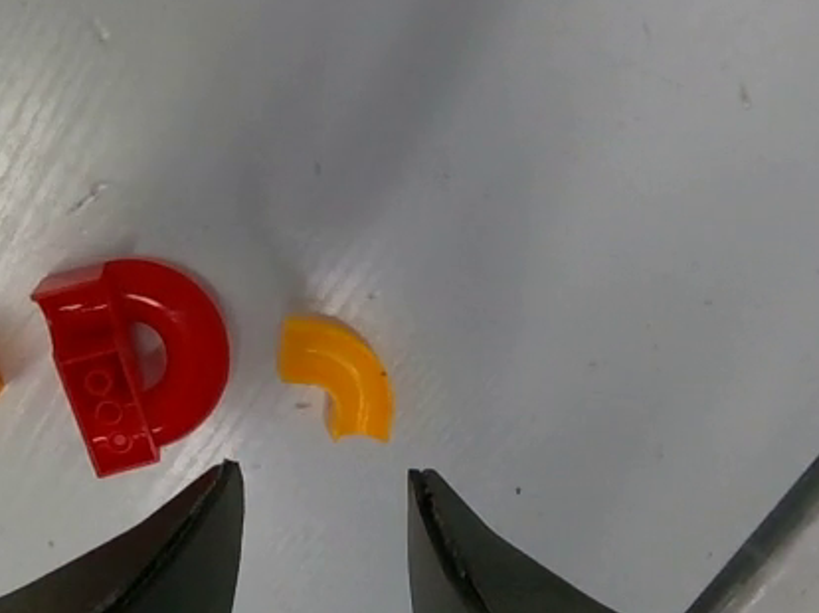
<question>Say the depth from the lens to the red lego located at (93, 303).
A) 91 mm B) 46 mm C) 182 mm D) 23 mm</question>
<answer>C)</answer>
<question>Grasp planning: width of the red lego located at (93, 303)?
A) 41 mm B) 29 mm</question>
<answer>A)</answer>
